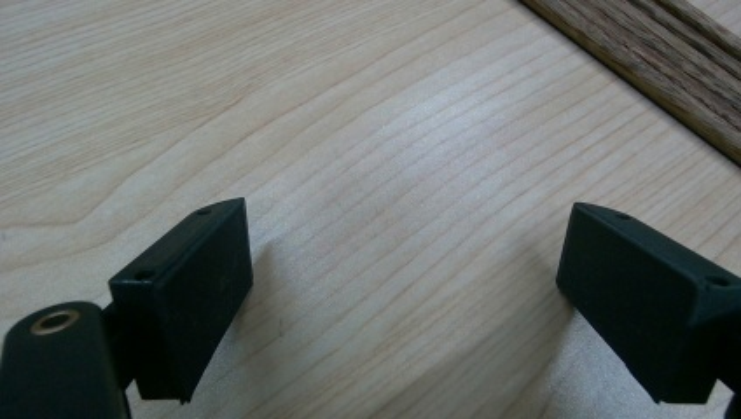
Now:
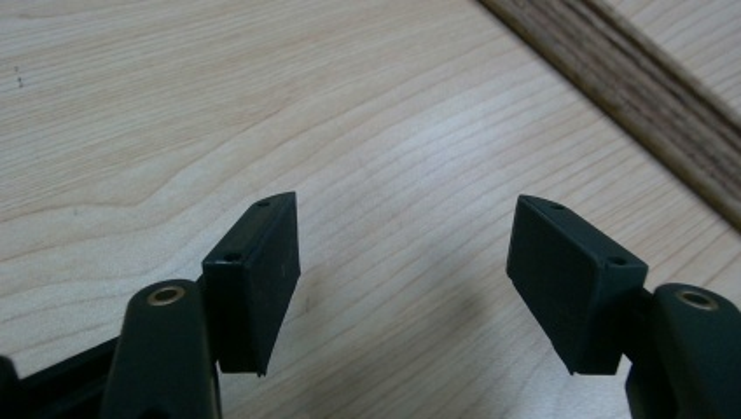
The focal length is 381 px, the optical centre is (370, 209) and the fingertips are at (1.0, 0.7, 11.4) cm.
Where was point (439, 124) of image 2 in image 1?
[425, 102]
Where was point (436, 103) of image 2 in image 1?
[420, 79]
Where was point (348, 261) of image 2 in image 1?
[327, 270]
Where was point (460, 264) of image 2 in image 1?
[460, 265]
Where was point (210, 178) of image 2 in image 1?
[162, 185]
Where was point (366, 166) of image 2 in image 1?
[342, 158]
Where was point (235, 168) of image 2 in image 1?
[190, 171]
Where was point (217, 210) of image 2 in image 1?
[170, 222]
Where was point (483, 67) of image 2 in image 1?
[472, 33]
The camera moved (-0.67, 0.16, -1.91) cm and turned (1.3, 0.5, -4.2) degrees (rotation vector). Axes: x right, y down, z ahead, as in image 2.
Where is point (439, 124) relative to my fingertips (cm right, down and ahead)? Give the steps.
Same point in image 1: (425, 102)
Lens distortion: small
With the camera's turn undone = (425, 102) rotated by (-1.3, -0.5, 4.2) degrees = (429, 116)
Disparity in x = 429 − 439 = -10 px
Pixels from centre = 429 − 370 = 59 px
Depth = (focal length × move right − pixels from centre × move ahead) ÷ disparity = (381 × (-0.67) − 59 × (-1.91)) ÷ (-10) = (-255.27 − (-112.69)) ÷ (-10) = -142.58 ÷ (-10) = 14.3 cm
Right of the camera = (x − centre x) × depth ÷ focal length = (439 − 370) × 14.3 ÷ 381 = 2.6 cm
Down from the camera = (y − centre y) × depth ÷ focal length = (124 − 209) × 14.3 ÷ 381 = -3.2 cm
Offset = (right, down, depth) − fingertips = (2.6, -3.2, 14.3) − (1.0, 0.7, 11.4) = (1.6, -3.9, 2.9) cm
Would closing now pinch that exact spot? no
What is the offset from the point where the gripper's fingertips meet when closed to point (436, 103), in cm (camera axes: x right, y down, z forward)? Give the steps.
Same point in image 1: (420, 79)
Lens distortion: small, but the point shifts too little to triangulate reliably
Estimated depth ≈ 14.8 cm
Right of the camera = (x − centre x) × depth ÷ focal length = (436 − 370) × 14.8 ÷ 381 = 2.6 cm
Down from the camera = (y − centre y) × depth ÷ focal length = (103 − 209) × 14.8 ÷ 381 = -4.1 cm
Offset = (right, down, depth) − fingertips = (2.6, -4.1, 14.8) − (1.0, 0.7, 11.4) = (1.6, -4.8, 3.4) cm
Would closing now pinch that exact spot? no
